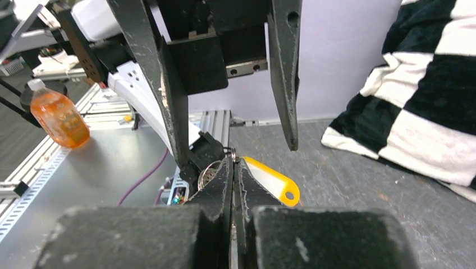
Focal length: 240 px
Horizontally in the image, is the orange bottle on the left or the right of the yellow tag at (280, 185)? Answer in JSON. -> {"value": "left"}
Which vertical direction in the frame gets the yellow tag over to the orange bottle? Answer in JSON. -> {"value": "up"}
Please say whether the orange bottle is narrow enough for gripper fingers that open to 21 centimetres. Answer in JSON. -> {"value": true}
